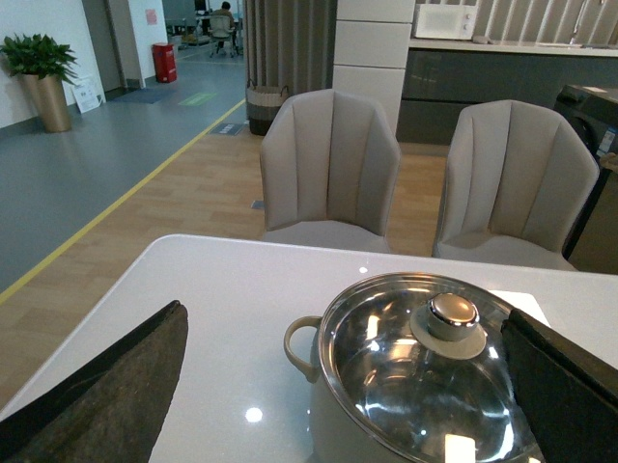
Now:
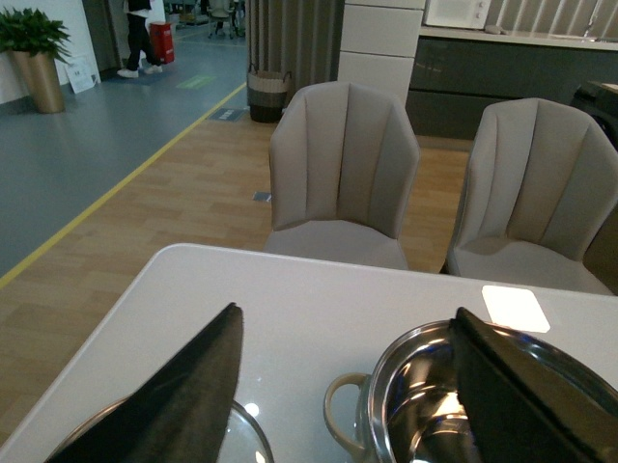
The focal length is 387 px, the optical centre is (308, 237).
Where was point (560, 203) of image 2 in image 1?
[538, 197]
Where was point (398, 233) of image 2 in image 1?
[384, 231]
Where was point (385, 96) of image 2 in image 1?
[368, 102]
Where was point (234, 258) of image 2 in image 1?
[222, 245]
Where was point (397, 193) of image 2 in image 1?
[382, 192]
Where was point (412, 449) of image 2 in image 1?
[366, 383]
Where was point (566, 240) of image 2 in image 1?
[545, 233]
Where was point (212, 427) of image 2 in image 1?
on the gripper
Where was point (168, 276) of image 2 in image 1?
[162, 261]
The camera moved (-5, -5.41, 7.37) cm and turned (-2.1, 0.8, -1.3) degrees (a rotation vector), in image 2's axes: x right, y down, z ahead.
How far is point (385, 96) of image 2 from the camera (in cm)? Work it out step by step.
Same point in image 1: (368, 102)
Lens distortion: small
Corrected for the turn = (368, 102) rotated by (2.1, -0.8, 1.3) degrees = (366, 88)
Parallax in x = 366 − 385 = -19 px
Pixels from centre = 366 − 308 = 58 px
Depth = (focal length × move right − pixels from centre × move ahead) / parallax = (387 × (-5) − 58 × 7.37) / (-19) = (-1935 − 427.46) / (-19) = -2362.46 / (-19) = 124.3 cm
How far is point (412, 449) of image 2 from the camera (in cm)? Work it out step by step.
Same point in image 1: (366, 383)
Lens distortion: small
Corrected for the turn = (366, 383) rotated by (2.1, -0.8, 1.3) degrees = (357, 368)
Parallax in y = 368 − 449 = -81 px
Pixels from centre = 368 − 237 = 131 px
Depth = (focal length × move down − pixels from centre × move ahead) / parallax = (387 × (-5.41) − 131 × 7.37) / (-81) = (-2093.67 − 965.47) / (-81) = -3059.14 / (-81) = 37.8 cm
